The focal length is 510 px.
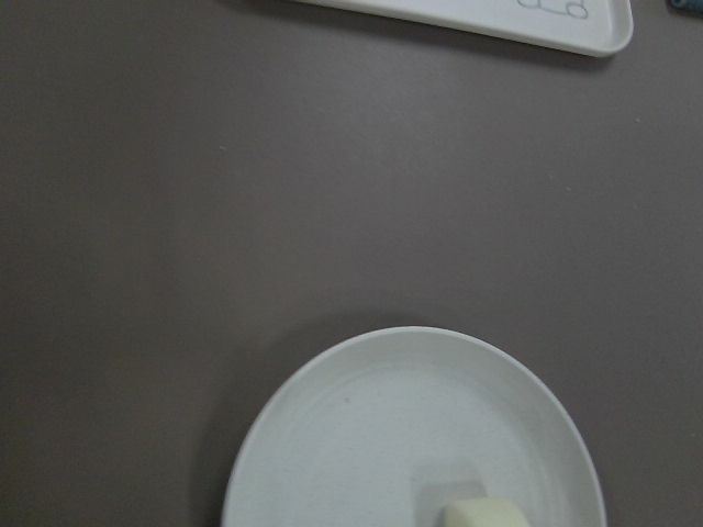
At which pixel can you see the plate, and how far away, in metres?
(363, 429), 0.265 metres

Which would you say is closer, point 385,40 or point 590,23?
point 385,40

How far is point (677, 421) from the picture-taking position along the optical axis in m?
0.324

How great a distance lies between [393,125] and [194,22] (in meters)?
0.131

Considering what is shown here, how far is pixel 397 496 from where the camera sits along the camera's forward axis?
0.862 feet

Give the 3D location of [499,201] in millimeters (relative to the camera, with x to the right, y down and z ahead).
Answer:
(94, -41, 325)

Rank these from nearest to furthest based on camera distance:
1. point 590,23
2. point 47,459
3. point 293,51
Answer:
point 47,459
point 293,51
point 590,23

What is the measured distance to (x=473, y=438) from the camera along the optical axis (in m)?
0.279

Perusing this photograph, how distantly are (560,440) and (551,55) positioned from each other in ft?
0.857

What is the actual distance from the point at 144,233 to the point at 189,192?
3.2 centimetres

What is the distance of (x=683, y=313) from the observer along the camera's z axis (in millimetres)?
344

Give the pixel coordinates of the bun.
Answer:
[483,512]

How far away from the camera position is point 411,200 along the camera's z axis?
0.309 m

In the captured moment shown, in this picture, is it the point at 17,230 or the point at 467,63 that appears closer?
the point at 17,230

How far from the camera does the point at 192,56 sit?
29.3cm

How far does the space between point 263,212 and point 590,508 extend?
0.787 feet

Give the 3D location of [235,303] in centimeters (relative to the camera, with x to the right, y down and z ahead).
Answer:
(-6.1, 2.0, 26.9)

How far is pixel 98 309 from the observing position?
0.252 m

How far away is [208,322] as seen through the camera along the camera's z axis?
0.264 meters
